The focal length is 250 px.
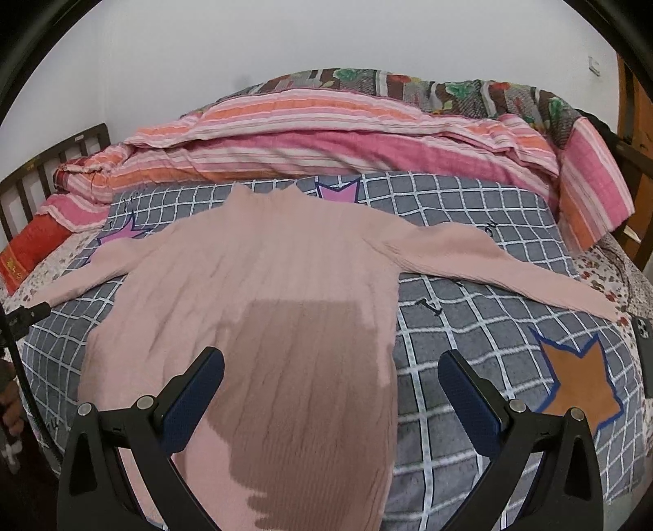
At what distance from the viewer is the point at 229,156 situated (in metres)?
0.437

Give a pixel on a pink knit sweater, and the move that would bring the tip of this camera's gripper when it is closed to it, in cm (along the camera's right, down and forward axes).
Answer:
(261, 286), offset (-7.6, -2.8, 13.3)

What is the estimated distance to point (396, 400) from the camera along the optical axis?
0.156 metres

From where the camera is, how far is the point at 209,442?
0.441 feet

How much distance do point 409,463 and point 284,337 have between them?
0.139m

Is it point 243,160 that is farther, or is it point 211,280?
point 243,160

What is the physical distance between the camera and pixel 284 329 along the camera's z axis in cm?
21.0

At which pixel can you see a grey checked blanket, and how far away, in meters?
(469, 335), 0.200 meters

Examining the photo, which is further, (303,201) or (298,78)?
(298,78)

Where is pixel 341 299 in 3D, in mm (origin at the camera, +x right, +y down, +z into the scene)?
(9, 20, 241)

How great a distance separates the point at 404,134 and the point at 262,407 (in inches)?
18.49

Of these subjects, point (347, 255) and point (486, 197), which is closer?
point (347, 255)

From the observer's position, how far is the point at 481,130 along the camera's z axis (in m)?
0.386

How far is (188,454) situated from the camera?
0.127m

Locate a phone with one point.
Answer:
[645,351]

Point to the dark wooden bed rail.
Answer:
[45, 168]

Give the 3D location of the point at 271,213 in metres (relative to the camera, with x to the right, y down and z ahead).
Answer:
(-0.098, -0.104, 0.388)

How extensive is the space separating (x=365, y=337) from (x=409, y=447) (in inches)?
3.74

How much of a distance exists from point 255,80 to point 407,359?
78.6 cm

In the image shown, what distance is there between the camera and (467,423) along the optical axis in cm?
7.2

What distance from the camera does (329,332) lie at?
20.7 cm
